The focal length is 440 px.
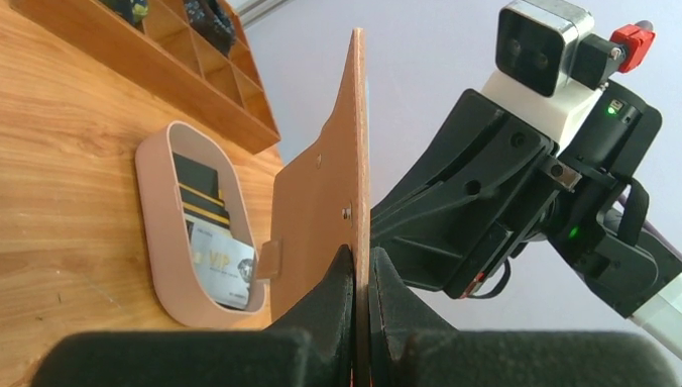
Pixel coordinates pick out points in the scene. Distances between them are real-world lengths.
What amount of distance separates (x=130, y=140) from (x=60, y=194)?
11.0cm

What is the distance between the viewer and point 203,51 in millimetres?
565

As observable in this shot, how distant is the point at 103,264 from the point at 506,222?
274mm

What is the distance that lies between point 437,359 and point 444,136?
0.208 metres

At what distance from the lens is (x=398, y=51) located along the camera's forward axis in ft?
2.550

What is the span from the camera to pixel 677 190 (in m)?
0.630

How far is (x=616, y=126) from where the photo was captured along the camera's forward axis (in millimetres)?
264

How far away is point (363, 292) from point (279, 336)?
73mm

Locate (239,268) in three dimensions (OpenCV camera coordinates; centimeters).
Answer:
(-9.1, 6.8, 40.2)

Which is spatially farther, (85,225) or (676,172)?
(676,172)

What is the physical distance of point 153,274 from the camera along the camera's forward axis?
13.63 inches

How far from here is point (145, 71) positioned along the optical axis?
0.451 m

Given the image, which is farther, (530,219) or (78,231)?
(78,231)

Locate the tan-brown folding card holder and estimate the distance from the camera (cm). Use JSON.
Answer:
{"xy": [321, 198], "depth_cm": 16.7}

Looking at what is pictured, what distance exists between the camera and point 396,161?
0.763 m

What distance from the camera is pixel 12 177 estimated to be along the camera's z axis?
0.286 meters

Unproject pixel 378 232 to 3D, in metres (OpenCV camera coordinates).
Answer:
(0.018, 0.018, 0.204)

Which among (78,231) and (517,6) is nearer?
(517,6)
